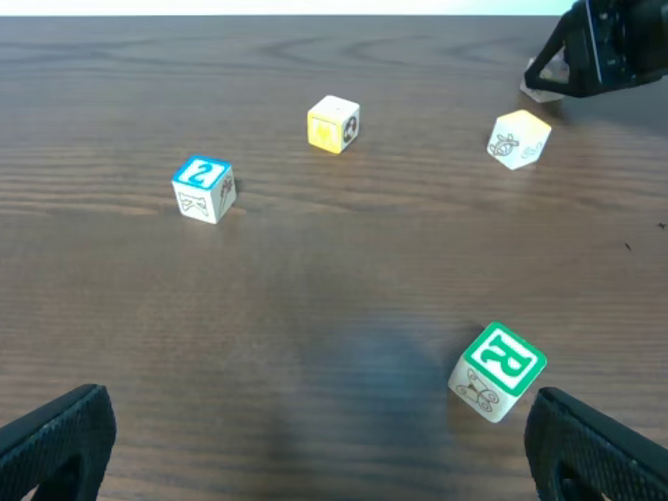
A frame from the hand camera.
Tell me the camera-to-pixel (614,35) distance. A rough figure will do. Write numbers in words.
thirteen inches
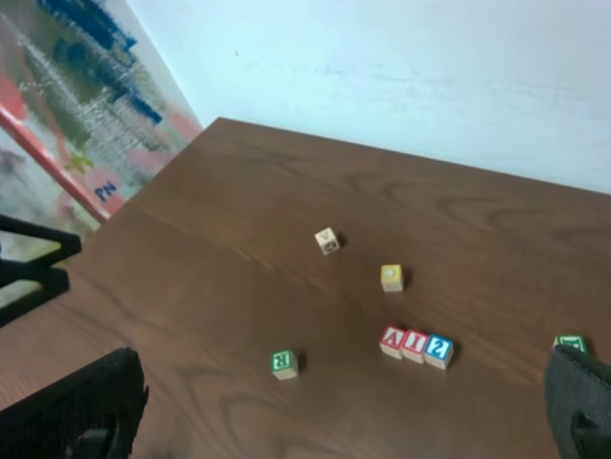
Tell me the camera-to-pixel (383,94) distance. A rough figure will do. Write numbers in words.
thirty-two inches
